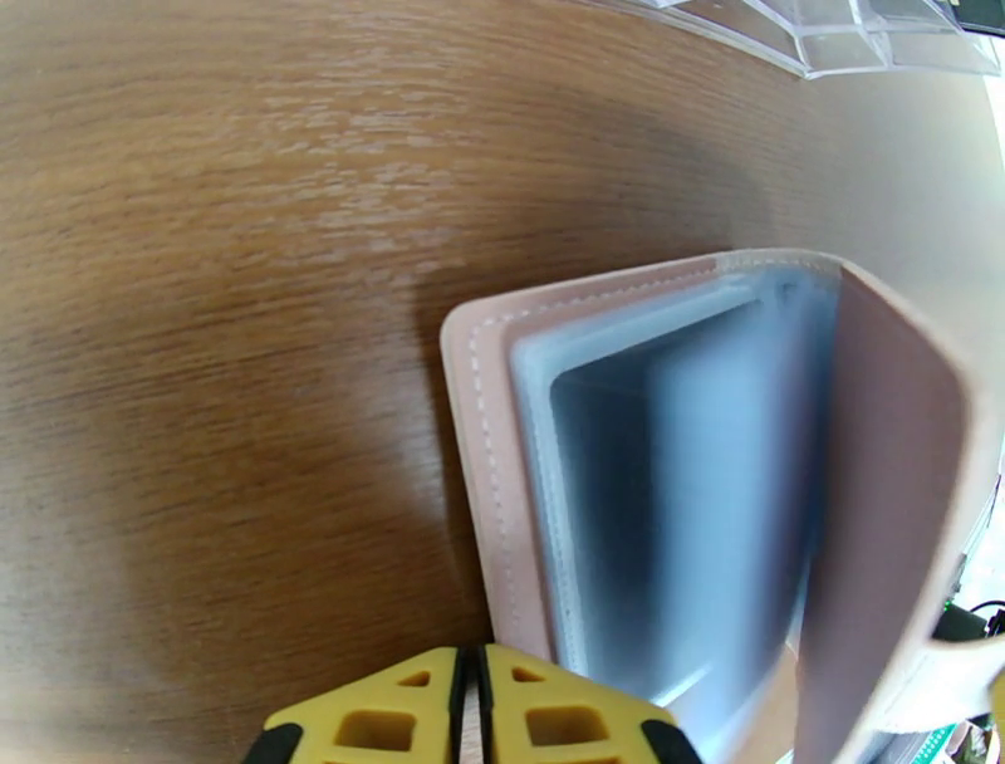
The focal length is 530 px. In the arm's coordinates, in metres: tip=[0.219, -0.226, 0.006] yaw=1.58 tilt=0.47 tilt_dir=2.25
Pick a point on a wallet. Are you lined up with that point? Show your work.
Wallet: pixel (727, 458)
Going straight down, the gripper lands at: (489, 654)
Error right in the image ≈ 0.051 m
Error up in the image ≈ 0.034 m
Image right, in the arm's axes = (cos(yaw), sin(yaw)) = (cos(1.58), sin(1.58)) = (-0.009, 1.000)
Image up, in the arm's axes = (-sin(yaw), cos(yaw)) = (-1.000, -0.009)
Move = error right × image right + error up × image up = 0.051 × (-0.009, 1.000) + 0.034 × (-1.000, -0.009) = (-0.034, 0.051) m
New position = tip + move = (0.219, -0.226) + (-0.034, 0.051) = (0.185, -0.175) m
Length of the move = √((-0.034)² + 0.051²) = 0.061 m
Lined up (within 0.02 m)? 0.061 ≥ 0.02, so no
